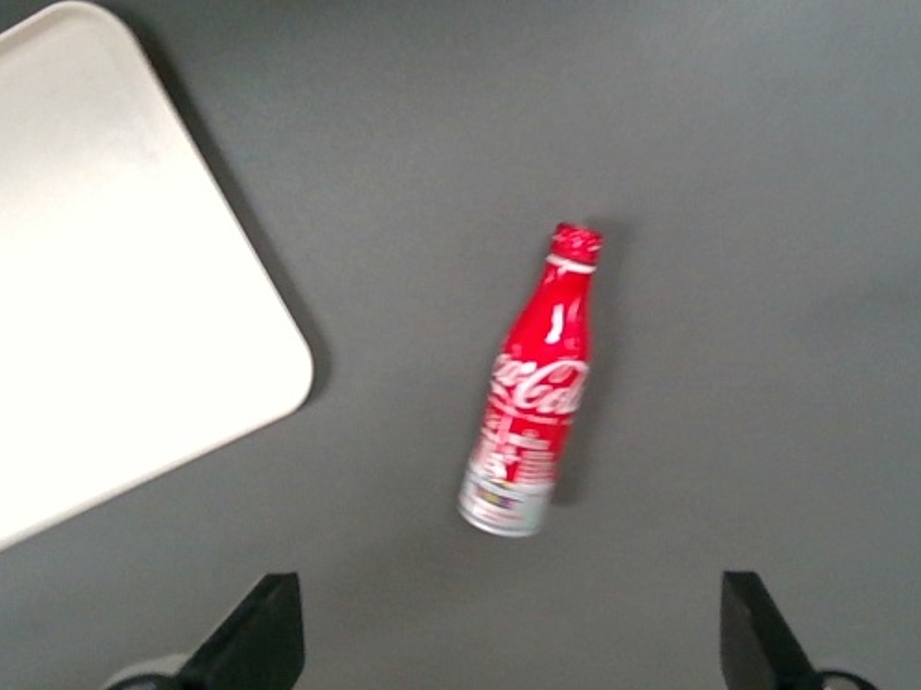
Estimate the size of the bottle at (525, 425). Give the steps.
Real size: about 19.0 cm
Edge pixels: (494, 534), (582, 226)
Apparent size = sqrt((582 - 494)^2 + (534 - 226)^2) = 320 px
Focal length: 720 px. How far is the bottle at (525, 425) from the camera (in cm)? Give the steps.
Depth = focal length * real size / apparent size = 720 * 19.0 / 320 = 42.8 cm
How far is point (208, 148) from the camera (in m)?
0.421
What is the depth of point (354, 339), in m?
0.442
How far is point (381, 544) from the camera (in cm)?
47.0
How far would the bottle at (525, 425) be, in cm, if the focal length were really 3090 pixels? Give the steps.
Depth = focal length * real size / apparent size = 3090 * 19.0 / 320 = 183.5 cm
